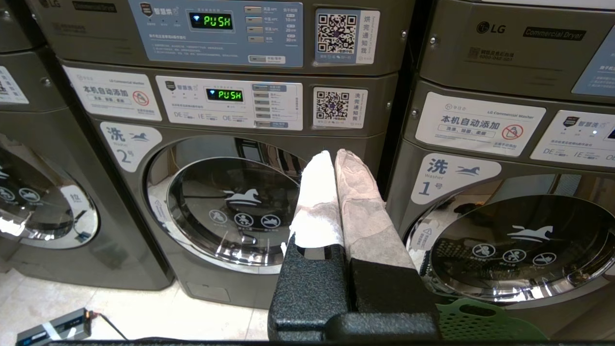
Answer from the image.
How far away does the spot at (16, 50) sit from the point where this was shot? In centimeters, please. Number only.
61.6

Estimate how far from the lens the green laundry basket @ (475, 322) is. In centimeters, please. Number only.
96.5

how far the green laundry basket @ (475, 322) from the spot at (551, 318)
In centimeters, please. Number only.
22.2

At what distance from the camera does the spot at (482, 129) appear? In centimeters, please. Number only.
56.0

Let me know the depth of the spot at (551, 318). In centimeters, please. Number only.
94.7

